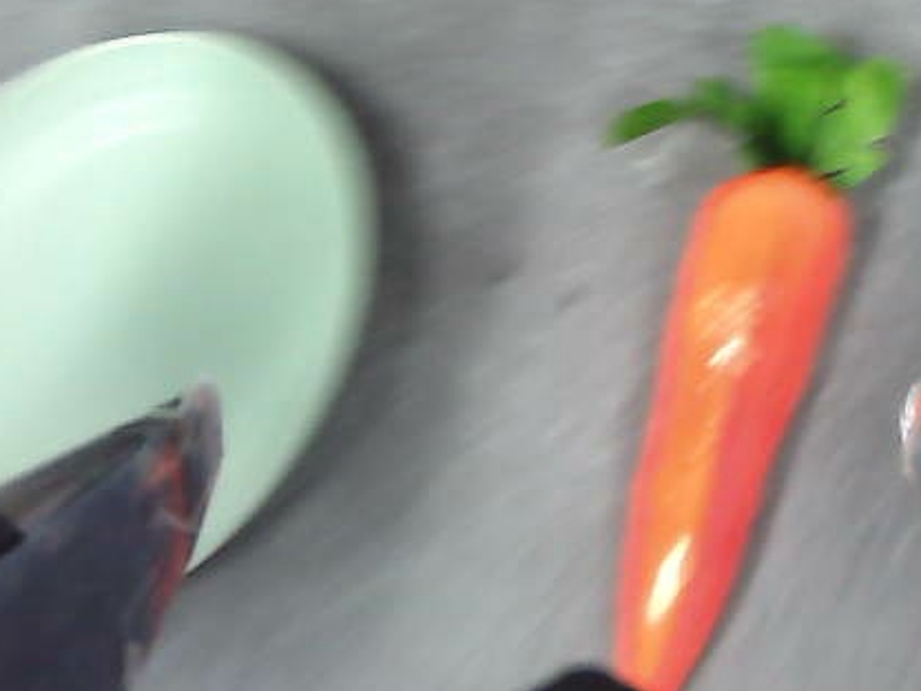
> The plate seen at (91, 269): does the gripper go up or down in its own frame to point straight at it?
Down.
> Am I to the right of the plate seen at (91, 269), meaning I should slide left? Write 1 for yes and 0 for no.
1
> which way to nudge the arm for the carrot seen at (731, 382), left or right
Right.
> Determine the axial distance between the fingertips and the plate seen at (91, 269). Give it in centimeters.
20.8 centimeters.
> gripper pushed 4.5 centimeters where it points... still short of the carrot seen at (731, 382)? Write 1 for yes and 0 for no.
1
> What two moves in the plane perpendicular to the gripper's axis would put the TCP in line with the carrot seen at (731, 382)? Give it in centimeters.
Right by 4.1 centimeters; down by 5.6 centimeters.
